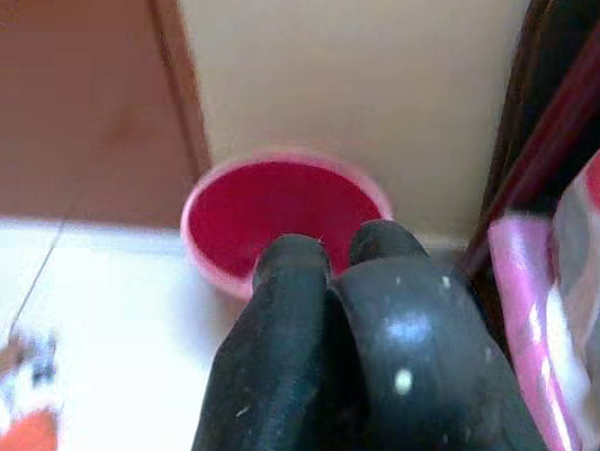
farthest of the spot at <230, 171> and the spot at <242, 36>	the spot at <230, 171>
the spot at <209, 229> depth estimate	674mm
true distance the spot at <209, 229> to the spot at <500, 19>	459mm
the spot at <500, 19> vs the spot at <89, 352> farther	the spot at <89, 352>
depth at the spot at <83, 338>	779mm
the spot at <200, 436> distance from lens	62mm
